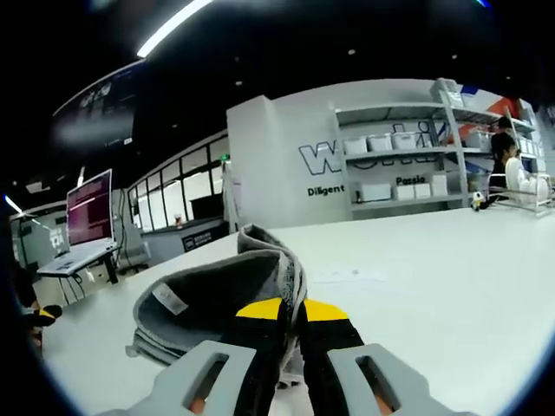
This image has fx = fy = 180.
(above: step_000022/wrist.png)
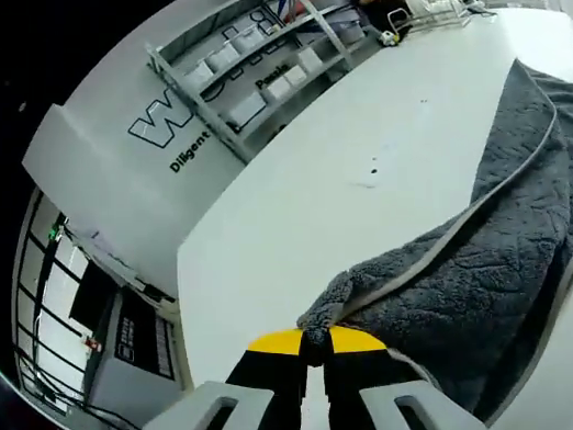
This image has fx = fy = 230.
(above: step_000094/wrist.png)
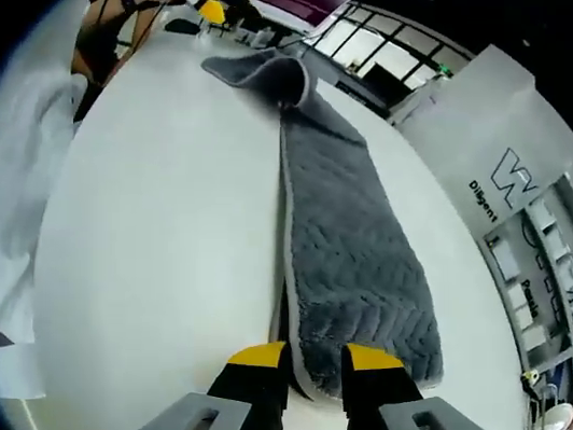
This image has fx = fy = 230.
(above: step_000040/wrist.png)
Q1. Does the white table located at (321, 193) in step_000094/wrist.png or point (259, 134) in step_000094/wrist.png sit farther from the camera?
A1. Point (259, 134) in step_000094/wrist.png is the farther one.

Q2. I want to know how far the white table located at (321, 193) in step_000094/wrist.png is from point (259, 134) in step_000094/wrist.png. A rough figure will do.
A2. Looks like 218 cm.

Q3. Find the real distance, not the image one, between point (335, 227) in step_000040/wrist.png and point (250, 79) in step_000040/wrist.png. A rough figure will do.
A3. Approximately 26 cm.

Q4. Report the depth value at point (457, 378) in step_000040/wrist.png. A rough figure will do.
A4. 17 cm from the camera.

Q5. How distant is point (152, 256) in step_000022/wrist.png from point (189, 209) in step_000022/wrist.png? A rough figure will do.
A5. Straight line: 212 cm.

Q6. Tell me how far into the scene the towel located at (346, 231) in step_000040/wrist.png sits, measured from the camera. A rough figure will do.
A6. Depth: 20 cm.

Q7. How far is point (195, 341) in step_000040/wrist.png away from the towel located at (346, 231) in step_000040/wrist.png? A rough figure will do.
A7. Roughly 15 cm in a straight line.

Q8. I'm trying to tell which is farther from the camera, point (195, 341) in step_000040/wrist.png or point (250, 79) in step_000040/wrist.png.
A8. I think point (250, 79) in step_000040/wrist.png.

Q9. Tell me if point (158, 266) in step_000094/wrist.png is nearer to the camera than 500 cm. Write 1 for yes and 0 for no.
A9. 1

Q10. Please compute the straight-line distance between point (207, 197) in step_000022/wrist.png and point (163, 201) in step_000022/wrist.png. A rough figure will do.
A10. ~195 cm

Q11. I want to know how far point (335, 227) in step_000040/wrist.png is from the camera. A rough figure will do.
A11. Somewhere near 20 cm.

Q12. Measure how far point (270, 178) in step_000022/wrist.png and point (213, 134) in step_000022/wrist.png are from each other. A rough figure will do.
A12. My estimate is 201 cm.

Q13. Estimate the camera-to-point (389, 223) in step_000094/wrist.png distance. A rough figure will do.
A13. Estimated at 27 cm.

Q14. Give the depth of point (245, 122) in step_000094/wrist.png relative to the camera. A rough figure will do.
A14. Maybe 213 cm.

